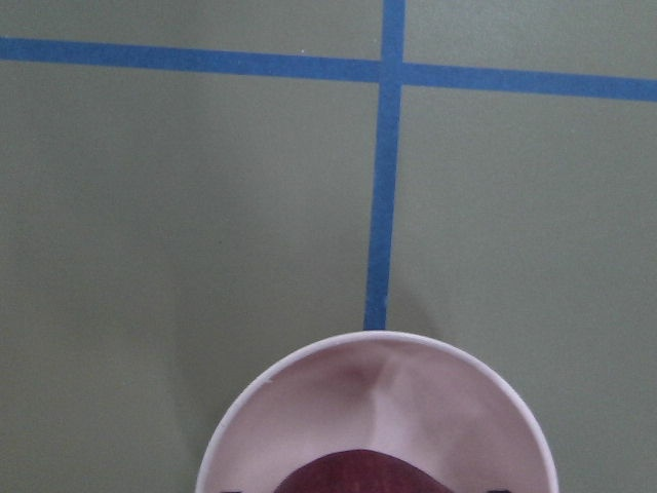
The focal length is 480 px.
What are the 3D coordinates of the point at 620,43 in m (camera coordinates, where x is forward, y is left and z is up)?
(0.205, -0.126, 0.089)

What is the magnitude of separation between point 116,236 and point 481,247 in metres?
0.158

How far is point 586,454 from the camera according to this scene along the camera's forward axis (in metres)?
0.209

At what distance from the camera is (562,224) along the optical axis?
20.8 cm

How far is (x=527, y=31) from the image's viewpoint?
0.673 feet

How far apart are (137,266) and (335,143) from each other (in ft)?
0.330

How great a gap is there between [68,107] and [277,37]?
3.71 inches

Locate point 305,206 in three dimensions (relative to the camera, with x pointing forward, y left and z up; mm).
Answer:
(206, 10, 18)

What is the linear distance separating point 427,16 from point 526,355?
154 millimetres

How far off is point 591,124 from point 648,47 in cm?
4.1

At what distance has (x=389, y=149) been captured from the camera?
0.207m

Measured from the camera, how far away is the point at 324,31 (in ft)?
0.671

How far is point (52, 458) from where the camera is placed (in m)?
0.207

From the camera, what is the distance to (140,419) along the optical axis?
0.681ft

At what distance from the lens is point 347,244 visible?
8.14 inches

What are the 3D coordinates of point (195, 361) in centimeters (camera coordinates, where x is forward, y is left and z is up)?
(20.8, 5.8, -4.9)

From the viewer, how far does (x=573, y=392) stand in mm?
209

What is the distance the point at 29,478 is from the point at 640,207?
29.2cm
